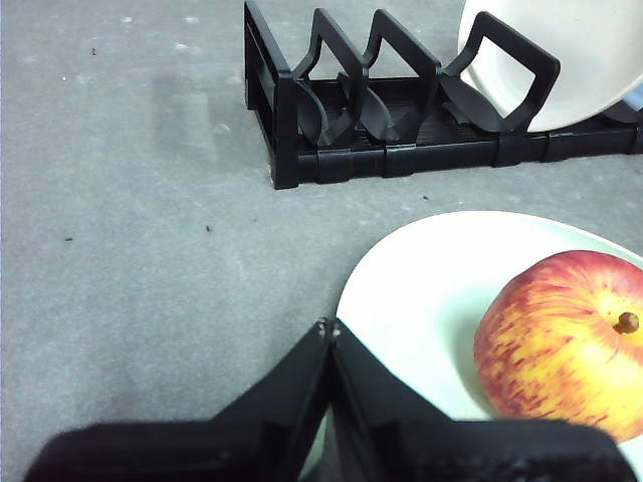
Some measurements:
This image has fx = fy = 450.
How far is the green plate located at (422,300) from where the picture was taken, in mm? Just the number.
239
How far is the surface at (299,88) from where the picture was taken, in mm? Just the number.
350
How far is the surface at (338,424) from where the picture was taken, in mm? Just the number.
109
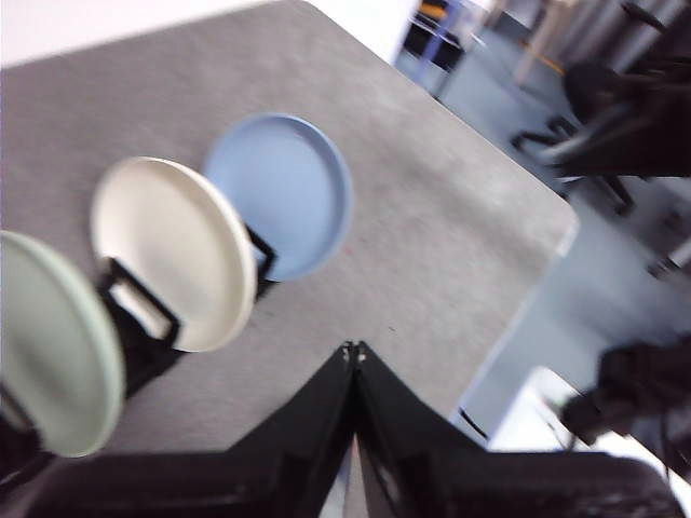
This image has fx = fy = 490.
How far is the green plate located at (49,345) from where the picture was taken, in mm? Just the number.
402
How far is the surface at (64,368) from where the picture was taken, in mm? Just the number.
402
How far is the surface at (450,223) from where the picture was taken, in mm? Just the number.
810
